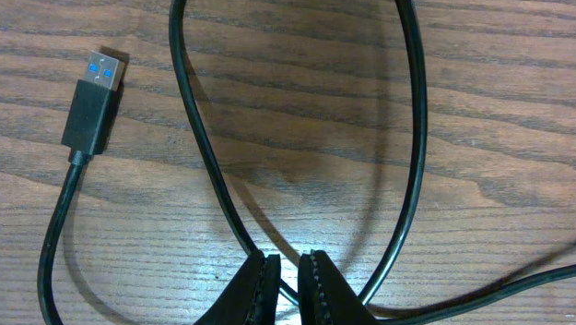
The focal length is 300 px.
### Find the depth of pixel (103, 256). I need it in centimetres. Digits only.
13.1

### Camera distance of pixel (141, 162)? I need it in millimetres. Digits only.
127

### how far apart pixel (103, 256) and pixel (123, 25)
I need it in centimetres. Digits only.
9.9

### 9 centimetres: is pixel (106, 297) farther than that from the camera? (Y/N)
Y.

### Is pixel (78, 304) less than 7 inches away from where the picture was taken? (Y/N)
Y.

